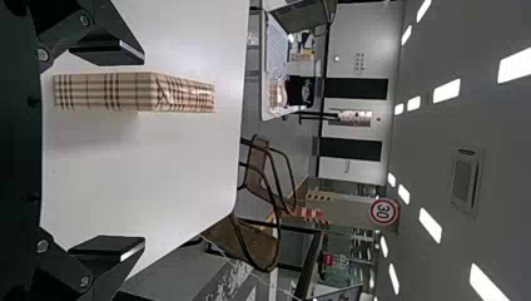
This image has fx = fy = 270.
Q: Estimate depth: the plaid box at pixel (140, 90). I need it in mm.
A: The camera is 210 millimeters from the plaid box at pixel (140, 90).
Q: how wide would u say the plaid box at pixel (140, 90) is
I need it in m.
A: 0.028 meters, roughly.
